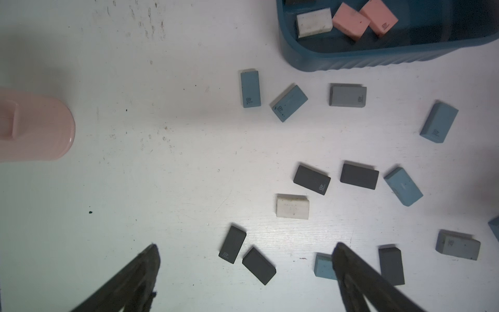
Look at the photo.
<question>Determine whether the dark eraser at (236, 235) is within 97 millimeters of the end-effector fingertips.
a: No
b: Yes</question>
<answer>a</answer>
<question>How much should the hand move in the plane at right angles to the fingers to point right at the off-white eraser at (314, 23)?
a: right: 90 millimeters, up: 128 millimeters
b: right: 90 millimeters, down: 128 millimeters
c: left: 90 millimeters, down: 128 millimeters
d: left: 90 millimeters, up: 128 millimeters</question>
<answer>a</answer>
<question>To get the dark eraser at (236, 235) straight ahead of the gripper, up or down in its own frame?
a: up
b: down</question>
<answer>b</answer>
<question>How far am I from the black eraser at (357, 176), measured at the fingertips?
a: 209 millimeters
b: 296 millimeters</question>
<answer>a</answer>
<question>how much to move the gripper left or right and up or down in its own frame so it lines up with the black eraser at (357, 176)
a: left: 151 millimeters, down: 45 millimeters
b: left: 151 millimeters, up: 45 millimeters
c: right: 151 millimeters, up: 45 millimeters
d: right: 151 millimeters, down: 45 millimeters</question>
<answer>d</answer>
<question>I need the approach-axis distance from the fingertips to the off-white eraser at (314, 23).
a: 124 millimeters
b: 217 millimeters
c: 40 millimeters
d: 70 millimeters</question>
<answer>b</answer>
